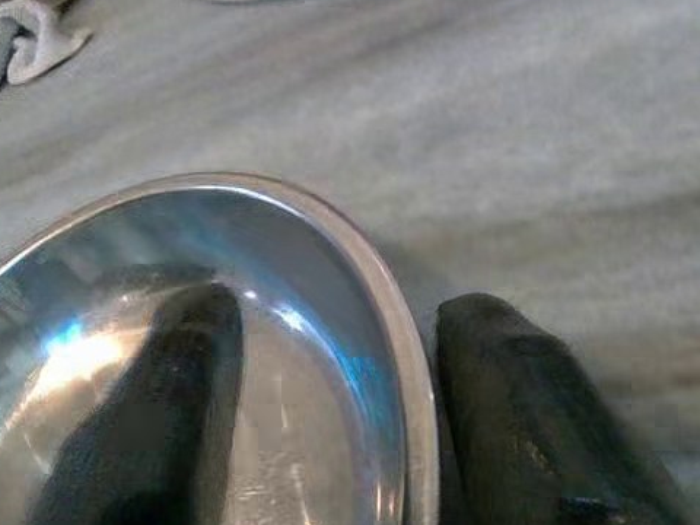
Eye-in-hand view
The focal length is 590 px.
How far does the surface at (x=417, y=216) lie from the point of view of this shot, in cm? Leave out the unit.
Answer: 13.2
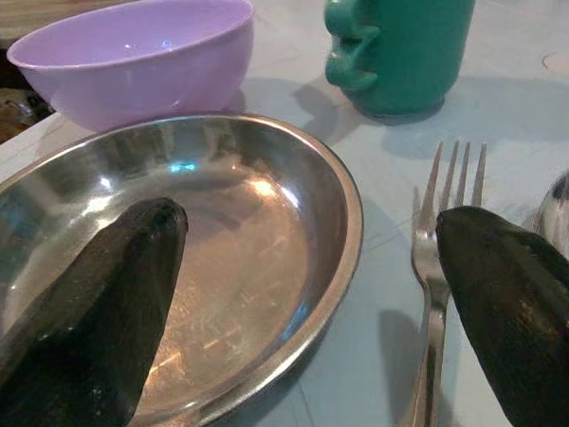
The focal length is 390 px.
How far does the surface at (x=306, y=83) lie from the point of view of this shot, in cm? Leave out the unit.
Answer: 29.0
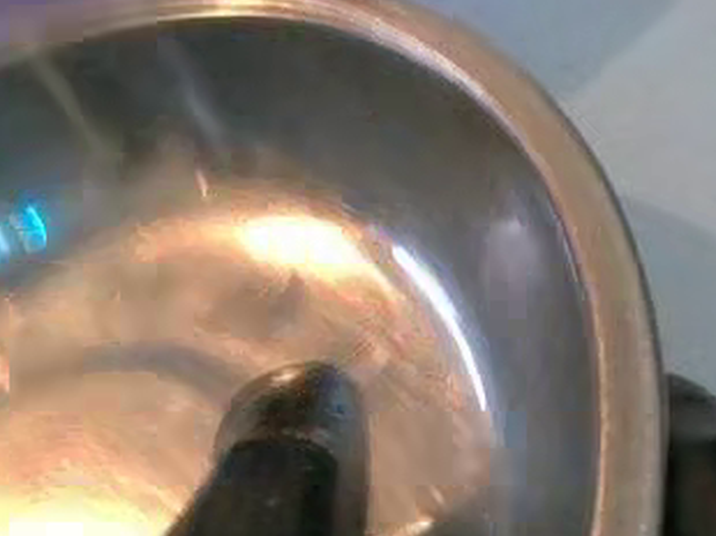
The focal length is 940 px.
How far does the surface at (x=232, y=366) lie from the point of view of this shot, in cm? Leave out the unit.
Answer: 14.5
